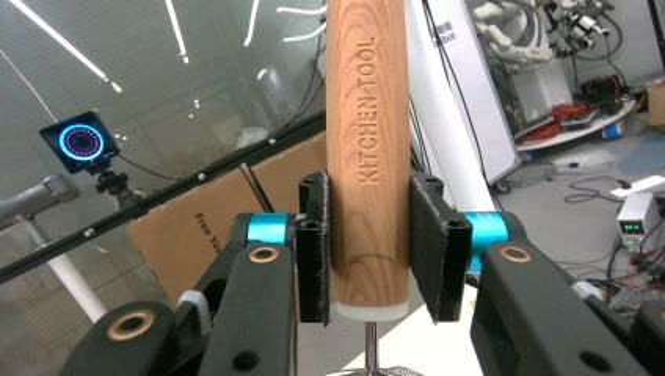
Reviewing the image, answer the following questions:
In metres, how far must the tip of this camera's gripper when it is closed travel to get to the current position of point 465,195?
0.09

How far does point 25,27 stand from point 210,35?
1.10m

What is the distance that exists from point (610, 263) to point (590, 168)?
0.96 meters

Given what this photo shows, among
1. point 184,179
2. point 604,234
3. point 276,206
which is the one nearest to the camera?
point 184,179

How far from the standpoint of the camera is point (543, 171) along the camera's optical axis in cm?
230.8

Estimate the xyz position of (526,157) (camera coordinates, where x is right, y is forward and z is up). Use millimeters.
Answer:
(1462, 2558, 228)

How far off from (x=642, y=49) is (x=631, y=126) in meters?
0.66

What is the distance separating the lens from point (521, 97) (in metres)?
2.66

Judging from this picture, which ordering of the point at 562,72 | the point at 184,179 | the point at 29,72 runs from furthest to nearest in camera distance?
the point at 562,72 > the point at 29,72 > the point at 184,179

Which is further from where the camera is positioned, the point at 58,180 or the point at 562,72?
the point at 562,72

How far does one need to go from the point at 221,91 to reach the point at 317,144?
108.0 cm

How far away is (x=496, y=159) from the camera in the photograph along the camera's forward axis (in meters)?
2.35

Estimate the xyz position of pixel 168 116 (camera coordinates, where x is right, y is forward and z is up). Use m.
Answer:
(-1.182, 2.454, 0.513)

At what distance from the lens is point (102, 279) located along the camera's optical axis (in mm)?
2288

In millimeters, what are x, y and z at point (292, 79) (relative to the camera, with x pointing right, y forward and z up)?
(-320, 2753, 878)

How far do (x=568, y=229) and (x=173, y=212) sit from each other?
1965 mm

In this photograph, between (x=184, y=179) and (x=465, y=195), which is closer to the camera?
(x=465, y=195)

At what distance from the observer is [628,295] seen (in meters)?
1.18

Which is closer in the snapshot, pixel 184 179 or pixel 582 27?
pixel 184 179

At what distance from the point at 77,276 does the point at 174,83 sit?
140.7 centimetres

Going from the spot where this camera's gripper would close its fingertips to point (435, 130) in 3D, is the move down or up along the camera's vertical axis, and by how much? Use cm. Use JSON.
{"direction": "up", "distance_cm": 3.6}

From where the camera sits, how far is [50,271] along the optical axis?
2.26 metres

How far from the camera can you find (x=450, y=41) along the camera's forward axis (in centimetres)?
217.7

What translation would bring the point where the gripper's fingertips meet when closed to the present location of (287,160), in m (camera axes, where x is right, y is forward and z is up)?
(-0.259, 1.819, 0.160)

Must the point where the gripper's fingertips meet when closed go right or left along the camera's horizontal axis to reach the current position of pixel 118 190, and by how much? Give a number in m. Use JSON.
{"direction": "left", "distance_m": 0.621}

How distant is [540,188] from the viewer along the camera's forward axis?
2135 millimetres

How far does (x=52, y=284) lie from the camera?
2.27 m
